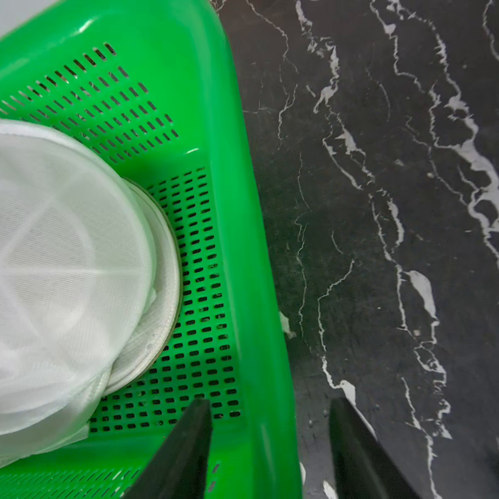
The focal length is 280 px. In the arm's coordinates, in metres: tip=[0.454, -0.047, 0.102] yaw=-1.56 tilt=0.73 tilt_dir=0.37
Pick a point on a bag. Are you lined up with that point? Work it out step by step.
Bag: at (4, 280)
Going straight down, the gripper lands at: (312, 369)
Gap right in the picture: about -0.157 m
Gap up in the picture: about 0.047 m
Picture right, in the arm's axes = (cos(yaw), sin(yaw)) = (cos(-1.56), sin(-1.56)) = (0.011, -1.000)
Picture up, in the arm's axes = (-sin(yaw), cos(yaw)) = (1.000, 0.011)
Move = gap right * picture right + gap up * picture up = -0.157 * (0.011, -1.000) + 0.047 * (1.000, 0.011) = (0.045, 0.158) m
New position = tip + move = (0.454, -0.047) + (0.045, 0.158) = (0.499, 0.111) m
Distance to move = sqrt(0.045^2 + 0.158^2) = 0.164 m
Lined up (within 0.02 m)? 0.164 >= 0.02, so no
